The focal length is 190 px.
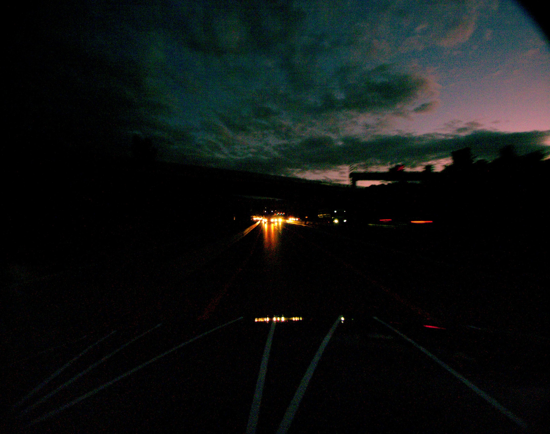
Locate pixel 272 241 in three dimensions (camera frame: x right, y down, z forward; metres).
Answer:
(-0.22, 1.53, 13.47)

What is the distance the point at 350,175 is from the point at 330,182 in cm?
1365

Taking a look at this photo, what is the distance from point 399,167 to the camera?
917 inches

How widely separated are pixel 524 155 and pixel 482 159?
20263 mm

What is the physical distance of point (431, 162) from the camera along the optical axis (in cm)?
2332

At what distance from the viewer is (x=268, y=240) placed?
13476 millimetres

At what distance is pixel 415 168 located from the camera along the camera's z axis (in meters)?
23.6

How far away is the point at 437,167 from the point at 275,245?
24.5 meters

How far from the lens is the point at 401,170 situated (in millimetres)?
23233

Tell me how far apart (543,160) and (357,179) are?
30079 millimetres

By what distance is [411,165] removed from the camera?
22.9m

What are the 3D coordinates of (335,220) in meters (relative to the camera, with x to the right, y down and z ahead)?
(13.57, 0.20, 43.82)

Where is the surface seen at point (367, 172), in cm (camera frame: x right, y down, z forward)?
(1115, -569, 2350)

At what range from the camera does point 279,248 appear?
10311 millimetres

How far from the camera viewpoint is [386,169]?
23.4 meters
